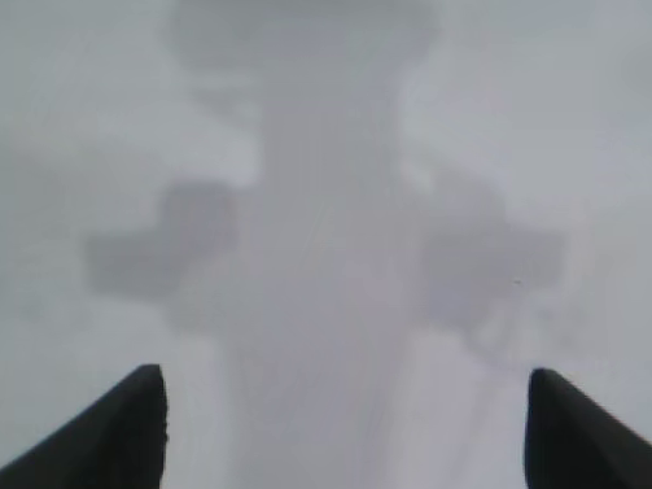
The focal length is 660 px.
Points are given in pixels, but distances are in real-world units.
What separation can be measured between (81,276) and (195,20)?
0.10m

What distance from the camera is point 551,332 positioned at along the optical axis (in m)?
0.27

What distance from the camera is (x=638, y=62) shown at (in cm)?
25.0

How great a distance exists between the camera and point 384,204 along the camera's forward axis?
256 millimetres

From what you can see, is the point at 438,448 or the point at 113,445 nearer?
the point at 113,445

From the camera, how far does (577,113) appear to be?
0.828 feet

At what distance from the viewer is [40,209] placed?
24.4cm

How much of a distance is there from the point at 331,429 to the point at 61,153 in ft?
0.49

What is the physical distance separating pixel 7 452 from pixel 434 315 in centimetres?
17.6

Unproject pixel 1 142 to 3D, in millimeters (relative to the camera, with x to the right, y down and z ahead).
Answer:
(-112, -36, 237)

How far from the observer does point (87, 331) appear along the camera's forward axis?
258 millimetres

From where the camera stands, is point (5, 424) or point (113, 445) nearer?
point (113, 445)

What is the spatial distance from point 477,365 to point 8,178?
191 mm

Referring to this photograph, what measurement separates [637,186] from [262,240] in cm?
14.9

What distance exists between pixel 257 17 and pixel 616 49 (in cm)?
13.4

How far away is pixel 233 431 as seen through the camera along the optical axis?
0.27 meters

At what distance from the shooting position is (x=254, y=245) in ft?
0.84

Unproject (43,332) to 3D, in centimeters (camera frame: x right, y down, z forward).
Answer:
(-10.6, 3.3, 25.5)

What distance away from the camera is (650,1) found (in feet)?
0.81

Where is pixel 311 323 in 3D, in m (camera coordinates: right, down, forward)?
(-0.006, 0.032, 0.266)
